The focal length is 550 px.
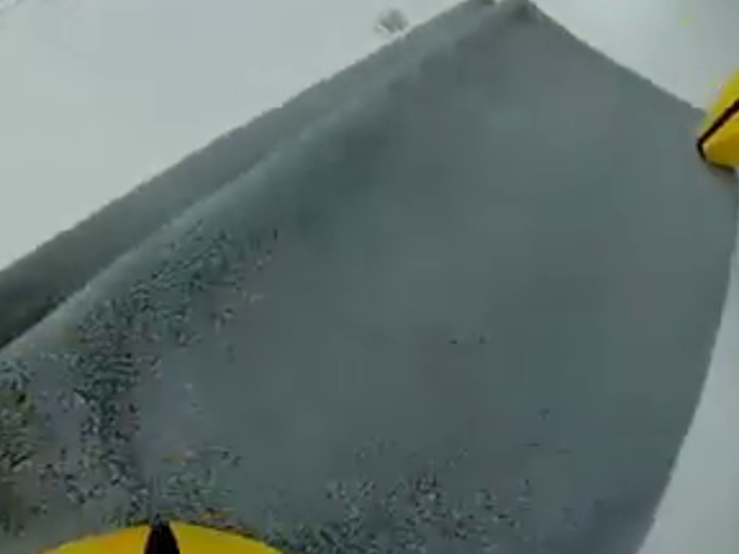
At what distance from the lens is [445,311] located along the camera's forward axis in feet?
0.491

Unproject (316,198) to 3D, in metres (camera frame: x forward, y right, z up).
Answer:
(0.161, -0.015, 0.023)

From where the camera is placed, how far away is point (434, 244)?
0.530ft

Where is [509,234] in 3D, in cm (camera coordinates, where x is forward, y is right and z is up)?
(17.4, 4.7, 1.3)

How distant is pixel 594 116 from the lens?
0.229 m

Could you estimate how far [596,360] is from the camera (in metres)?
0.155

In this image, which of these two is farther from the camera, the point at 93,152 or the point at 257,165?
the point at 93,152

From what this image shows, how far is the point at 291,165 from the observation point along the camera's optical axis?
6.54 inches

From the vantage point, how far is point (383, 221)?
16.2 cm

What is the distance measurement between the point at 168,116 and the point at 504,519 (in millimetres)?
189

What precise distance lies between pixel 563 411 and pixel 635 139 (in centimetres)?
14.6

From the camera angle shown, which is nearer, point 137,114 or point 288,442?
point 288,442

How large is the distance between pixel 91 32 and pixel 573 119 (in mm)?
242

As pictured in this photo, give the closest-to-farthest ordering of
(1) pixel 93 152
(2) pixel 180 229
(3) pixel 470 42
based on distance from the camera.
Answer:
1. (2) pixel 180 229
2. (1) pixel 93 152
3. (3) pixel 470 42

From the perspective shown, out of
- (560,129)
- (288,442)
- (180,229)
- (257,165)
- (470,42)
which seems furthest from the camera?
(470,42)

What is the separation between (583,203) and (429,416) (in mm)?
105

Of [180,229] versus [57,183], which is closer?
[180,229]

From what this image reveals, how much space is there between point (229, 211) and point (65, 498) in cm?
8.9

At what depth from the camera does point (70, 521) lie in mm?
98

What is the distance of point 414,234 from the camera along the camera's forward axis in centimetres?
16.2

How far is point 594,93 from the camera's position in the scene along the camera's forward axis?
241 mm

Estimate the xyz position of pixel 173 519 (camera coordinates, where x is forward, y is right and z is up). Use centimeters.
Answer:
(10.5, -4.0, -5.3)

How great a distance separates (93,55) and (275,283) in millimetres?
176
